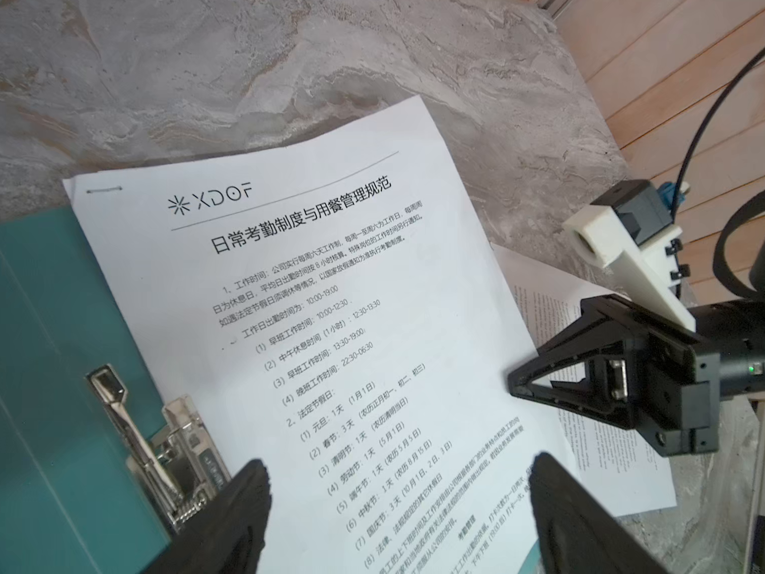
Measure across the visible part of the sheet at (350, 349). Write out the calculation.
Actual size ≈ 23.5 cm
Endpoints: (202, 416), (505, 281)
Size in the image = sqrt((505 - 202)^2 + (416 - 281)^2) = 332 px
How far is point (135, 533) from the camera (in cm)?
13.8
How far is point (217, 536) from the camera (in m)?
0.068
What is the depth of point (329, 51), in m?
0.270
